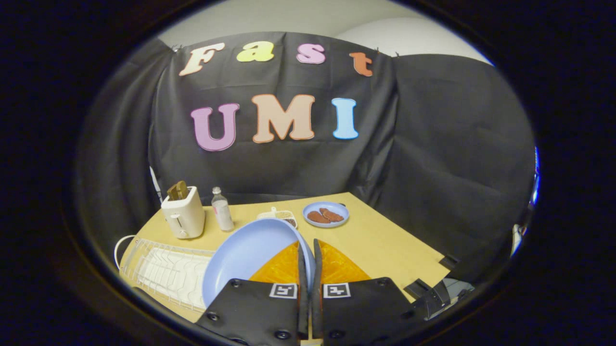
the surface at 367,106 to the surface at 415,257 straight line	985 millimeters
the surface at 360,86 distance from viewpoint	832 millimeters
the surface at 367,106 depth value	881 millimeters
